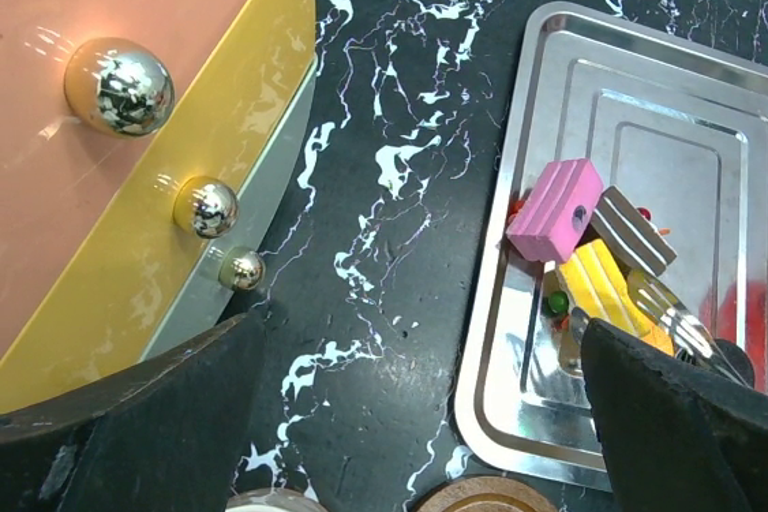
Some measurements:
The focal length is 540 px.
Which way the pink sweet moves to reach the silver tray at (x=707, y=137), left or right in the image: right.
Vertical direction of the pink sweet from the silver tray at (x=707, y=137) in the frame: down
